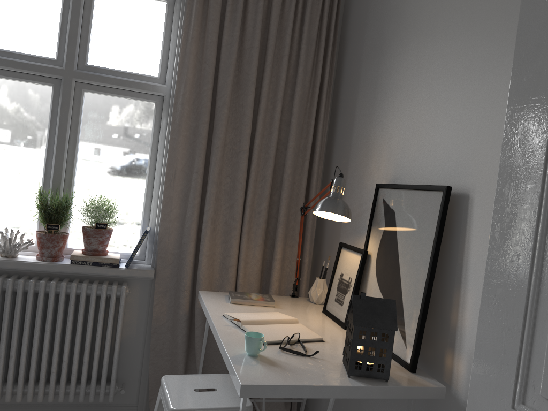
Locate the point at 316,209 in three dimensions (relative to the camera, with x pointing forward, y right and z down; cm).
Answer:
(197, 18, 2)

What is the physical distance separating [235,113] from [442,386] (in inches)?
65.3

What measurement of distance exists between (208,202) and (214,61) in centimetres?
73

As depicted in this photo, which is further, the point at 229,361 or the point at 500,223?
the point at 229,361

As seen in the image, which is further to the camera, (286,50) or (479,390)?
(286,50)

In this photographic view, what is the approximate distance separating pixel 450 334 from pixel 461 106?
748 mm

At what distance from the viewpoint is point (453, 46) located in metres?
1.67

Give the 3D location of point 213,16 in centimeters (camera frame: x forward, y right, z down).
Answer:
(243, -31, -96)

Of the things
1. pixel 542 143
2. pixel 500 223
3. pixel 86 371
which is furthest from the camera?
pixel 86 371

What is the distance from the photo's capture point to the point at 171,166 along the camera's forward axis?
245 centimetres

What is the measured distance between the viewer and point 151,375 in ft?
8.21

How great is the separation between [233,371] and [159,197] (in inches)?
53.5

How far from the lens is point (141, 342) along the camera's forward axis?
2556mm

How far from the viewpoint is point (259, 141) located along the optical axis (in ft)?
8.28

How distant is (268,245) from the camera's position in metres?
2.63

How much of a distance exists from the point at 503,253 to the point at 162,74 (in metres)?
2.05

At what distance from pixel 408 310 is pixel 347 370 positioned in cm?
33

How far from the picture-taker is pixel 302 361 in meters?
1.51

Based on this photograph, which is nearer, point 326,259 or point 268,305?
point 268,305

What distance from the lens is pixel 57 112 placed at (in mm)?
2473

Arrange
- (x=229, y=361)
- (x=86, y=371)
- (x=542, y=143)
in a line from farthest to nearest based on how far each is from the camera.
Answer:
(x=86, y=371) → (x=229, y=361) → (x=542, y=143)

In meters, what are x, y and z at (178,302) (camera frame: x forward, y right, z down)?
(2.46, -0.50, 0.51)

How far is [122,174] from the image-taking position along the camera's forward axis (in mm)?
2596
